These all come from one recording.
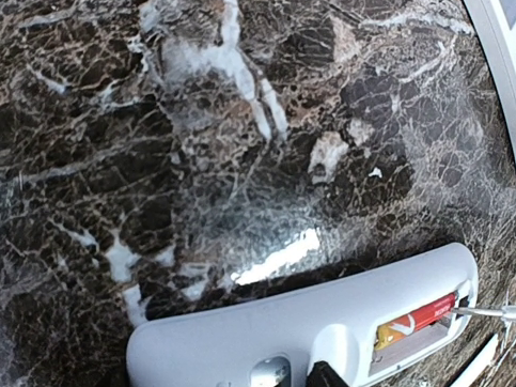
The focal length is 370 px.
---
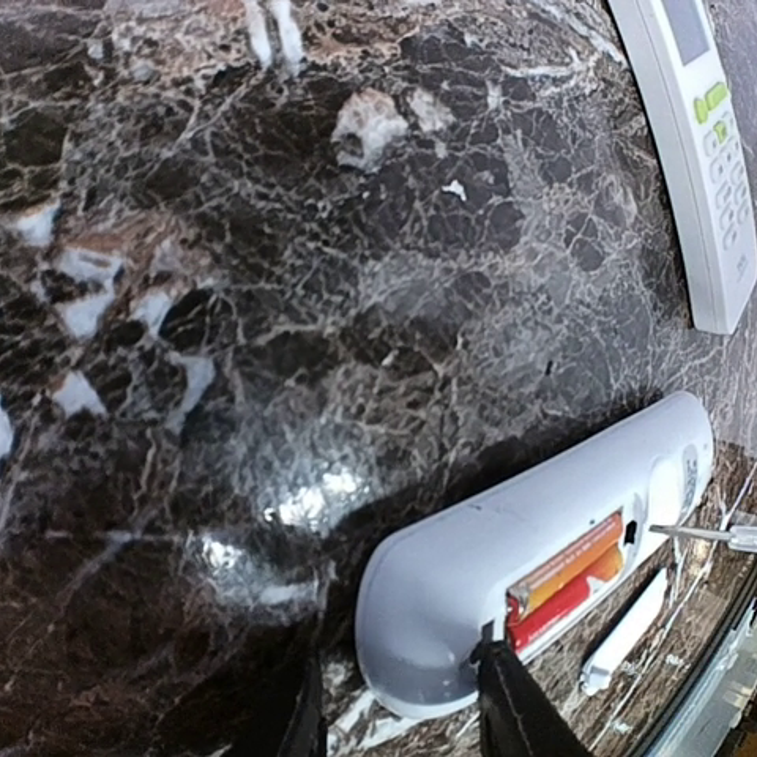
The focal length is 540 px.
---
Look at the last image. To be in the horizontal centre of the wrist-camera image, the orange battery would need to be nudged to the left.
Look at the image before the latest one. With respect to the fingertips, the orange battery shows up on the right side of the frame.
